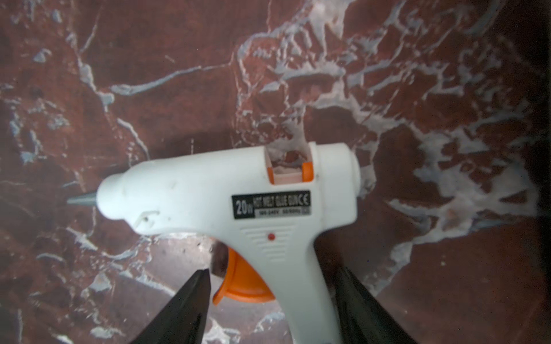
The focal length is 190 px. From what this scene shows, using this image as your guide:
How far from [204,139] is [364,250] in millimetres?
92

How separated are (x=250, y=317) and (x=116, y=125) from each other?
0.382ft

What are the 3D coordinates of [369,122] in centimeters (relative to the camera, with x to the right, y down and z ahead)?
(4.4, -1.9, 8.5)

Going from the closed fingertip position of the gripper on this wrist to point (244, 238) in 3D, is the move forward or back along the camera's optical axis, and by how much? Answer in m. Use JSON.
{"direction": "back", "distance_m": 0.022}

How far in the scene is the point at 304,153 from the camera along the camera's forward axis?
90 millimetres

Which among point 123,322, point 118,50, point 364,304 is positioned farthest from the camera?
point 123,322

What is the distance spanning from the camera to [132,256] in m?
0.107

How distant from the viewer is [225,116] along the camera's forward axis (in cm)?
9.1

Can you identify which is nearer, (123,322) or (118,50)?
(118,50)

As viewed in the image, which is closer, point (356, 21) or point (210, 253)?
point (356, 21)

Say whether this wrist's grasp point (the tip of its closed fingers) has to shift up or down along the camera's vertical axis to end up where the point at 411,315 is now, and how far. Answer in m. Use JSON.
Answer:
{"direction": "down", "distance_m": 0.018}

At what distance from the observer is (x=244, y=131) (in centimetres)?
9.1

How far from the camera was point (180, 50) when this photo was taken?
88 mm

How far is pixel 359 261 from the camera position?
95mm

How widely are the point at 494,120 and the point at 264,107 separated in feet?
0.318

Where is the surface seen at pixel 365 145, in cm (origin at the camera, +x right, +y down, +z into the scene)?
(4.2, -1.0, 8.7)

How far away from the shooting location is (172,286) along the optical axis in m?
0.107

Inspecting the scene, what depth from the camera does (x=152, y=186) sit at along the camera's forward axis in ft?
0.243

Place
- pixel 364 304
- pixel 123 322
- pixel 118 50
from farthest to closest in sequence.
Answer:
pixel 123 322 → pixel 118 50 → pixel 364 304

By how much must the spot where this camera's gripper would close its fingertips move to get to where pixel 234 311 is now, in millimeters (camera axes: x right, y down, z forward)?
(-21, 22, 11)

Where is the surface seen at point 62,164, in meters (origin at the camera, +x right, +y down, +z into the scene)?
(-0.110, -0.002, 0.102)

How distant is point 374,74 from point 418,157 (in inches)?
1.55

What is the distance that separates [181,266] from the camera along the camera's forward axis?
105 millimetres

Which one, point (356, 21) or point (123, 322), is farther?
point (123, 322)

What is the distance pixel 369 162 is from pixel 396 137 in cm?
1.5

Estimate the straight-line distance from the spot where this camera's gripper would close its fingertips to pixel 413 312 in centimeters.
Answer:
7.3

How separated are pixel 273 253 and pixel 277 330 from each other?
6.2 cm
